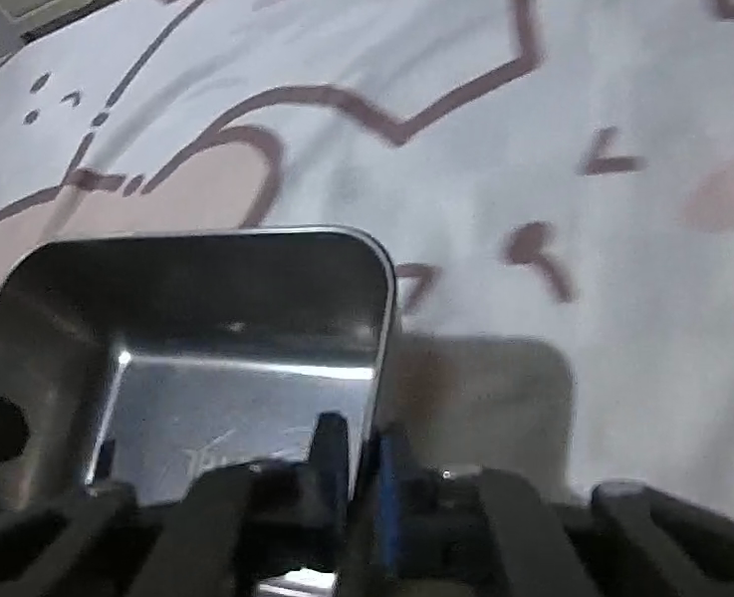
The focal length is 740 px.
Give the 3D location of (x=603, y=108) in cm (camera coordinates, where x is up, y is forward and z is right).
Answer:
(7.5, 27.8, 9.4)

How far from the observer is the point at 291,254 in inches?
7.27

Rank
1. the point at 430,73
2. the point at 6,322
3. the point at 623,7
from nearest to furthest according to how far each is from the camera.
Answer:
the point at 6,322 → the point at 623,7 → the point at 430,73

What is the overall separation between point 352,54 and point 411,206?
115 millimetres

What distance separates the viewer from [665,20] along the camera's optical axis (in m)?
0.287

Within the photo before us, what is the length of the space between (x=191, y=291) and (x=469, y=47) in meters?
0.196

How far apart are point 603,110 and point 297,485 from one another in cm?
22.5

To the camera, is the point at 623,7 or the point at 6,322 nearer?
the point at 6,322

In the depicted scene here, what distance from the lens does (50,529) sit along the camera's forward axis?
0.081 meters

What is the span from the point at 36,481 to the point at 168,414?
0.046 m

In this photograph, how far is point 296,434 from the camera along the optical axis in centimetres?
19.9

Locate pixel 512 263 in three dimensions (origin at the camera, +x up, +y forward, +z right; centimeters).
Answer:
(1.2, 26.1, 5.2)

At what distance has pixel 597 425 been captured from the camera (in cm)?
21.7

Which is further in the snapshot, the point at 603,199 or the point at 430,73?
the point at 430,73

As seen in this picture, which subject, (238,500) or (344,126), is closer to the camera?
(238,500)

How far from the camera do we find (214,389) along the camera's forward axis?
212 mm

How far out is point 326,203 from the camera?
12.47 inches

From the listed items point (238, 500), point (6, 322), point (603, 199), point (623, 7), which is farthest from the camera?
point (623, 7)

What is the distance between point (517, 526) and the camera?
8.3 cm

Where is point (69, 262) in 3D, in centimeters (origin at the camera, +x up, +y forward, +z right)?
(1.0, 20.3, -8.7)

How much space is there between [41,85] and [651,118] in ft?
1.525

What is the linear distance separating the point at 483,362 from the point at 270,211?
0.131 meters

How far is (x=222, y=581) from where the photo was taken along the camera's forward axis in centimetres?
7.1
